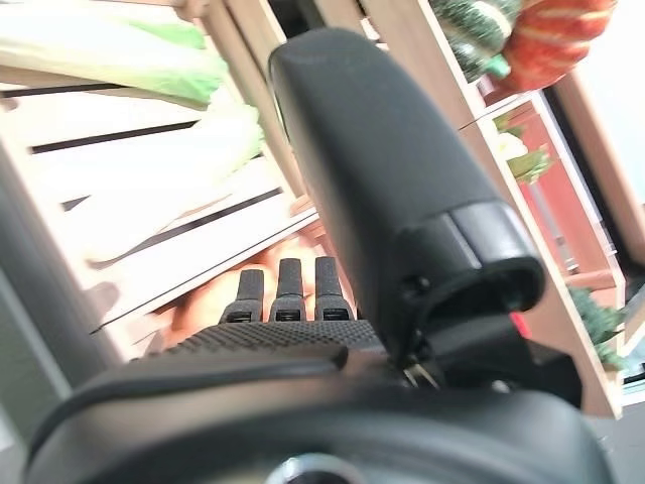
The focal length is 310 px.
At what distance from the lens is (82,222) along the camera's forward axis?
0.305 m

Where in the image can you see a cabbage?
(132, 180)

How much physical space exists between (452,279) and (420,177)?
20mm

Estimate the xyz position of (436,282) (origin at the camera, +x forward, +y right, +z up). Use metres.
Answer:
(0.051, 0.019, -0.008)

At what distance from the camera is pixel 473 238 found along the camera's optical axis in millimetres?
50

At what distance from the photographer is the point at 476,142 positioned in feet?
1.242

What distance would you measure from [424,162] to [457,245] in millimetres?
18

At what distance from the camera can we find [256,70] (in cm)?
50.6

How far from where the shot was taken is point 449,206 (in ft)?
0.175

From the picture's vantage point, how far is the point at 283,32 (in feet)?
1.546

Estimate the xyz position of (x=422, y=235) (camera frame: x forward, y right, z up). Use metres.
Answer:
(0.052, 0.018, 0.000)

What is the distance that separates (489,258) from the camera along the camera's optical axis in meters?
0.049

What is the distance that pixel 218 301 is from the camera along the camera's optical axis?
1.039 ft
